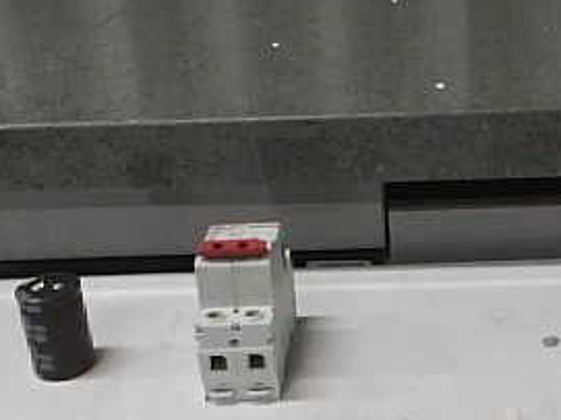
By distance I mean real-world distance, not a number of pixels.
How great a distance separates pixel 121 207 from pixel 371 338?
0.17m

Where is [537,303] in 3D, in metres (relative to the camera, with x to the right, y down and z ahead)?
(0.136, 0.050, 0.531)

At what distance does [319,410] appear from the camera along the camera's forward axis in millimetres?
465

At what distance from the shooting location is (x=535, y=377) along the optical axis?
1.543ft

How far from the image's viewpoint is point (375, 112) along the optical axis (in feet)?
1.78

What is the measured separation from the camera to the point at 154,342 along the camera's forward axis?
0.54m

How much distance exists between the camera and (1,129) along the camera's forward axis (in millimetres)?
571

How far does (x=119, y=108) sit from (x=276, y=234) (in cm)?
15.2

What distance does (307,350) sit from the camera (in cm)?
51.3

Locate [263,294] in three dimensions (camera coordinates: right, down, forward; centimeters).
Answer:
(-0.8, 3.9, 47.1)

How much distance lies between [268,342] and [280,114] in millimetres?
143

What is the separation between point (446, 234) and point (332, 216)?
0.07 m

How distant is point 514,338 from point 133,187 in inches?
8.86

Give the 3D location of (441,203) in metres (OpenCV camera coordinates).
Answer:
(0.092, -0.004, 0.576)

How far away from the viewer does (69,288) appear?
1.654ft

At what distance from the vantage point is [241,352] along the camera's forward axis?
46.6 cm

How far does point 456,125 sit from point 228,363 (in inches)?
6.93

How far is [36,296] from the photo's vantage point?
496 millimetres
